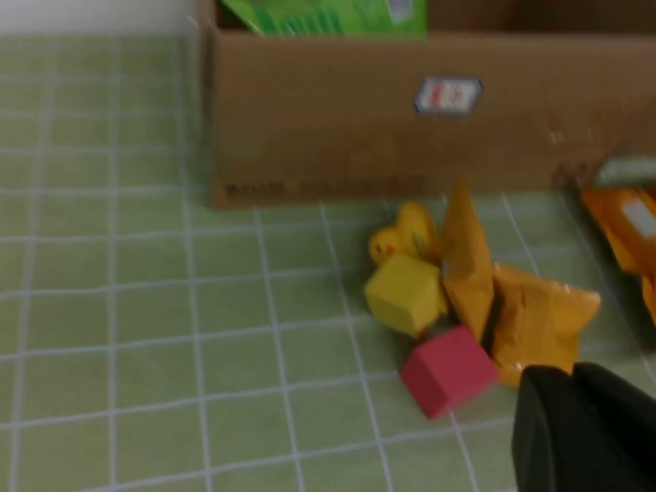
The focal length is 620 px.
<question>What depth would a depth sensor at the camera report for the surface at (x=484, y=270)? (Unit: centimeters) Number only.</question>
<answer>37.0</answer>
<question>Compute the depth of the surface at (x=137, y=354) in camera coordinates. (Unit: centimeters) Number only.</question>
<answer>37.3</answer>
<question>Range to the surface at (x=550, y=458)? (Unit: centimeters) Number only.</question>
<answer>8.6</answer>
